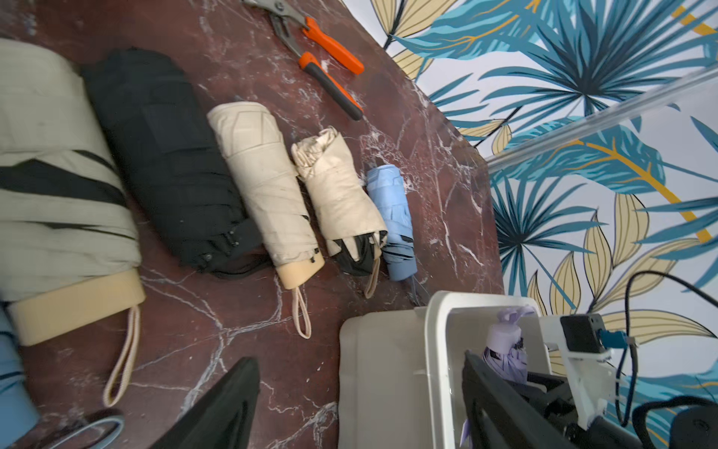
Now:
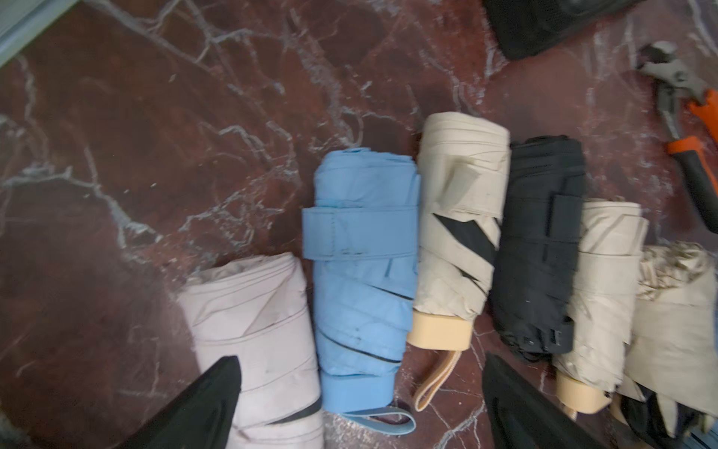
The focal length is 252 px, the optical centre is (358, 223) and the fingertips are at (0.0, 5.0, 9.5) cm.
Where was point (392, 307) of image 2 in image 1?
out of view
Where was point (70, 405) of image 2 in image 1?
out of view
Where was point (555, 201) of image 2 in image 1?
[145, 113]
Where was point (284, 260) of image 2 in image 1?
out of view
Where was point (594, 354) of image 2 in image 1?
[280, 236]
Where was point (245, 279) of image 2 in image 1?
out of view
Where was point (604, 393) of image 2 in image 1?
[309, 261]
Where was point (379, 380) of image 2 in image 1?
out of view
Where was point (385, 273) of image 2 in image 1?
out of view
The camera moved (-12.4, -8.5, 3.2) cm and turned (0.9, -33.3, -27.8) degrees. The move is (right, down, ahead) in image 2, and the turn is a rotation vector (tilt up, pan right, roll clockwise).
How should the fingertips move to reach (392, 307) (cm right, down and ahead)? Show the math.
Same point in image 1: out of view, so can't triangulate
Depth ≈ 16.2 cm
Right of the camera ≈ 2.2 cm
Down from the camera ≈ 5.1 cm
Offset = (right, down, depth) - fingertips = (2.2, 5.1, 16.2) - (0.0, 5.0, 9.5) = (2.2, 0.1, 6.7) cm
Would closing now pinch that exact spot? no
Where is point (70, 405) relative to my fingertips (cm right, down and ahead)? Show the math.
Same point in image 1: out of view, so can't triangulate
Depth ≈ 15.4 cm
Right of the camera ≈ -17.7 cm
Down from the camera ≈ 10.5 cm
Offset = (right, down, depth) - fingertips = (-17.7, 10.5, 15.4) - (0.0, 5.0, 9.5) = (-17.7, 5.5, 5.9) cm
Would closing now pinch that exact spot? no
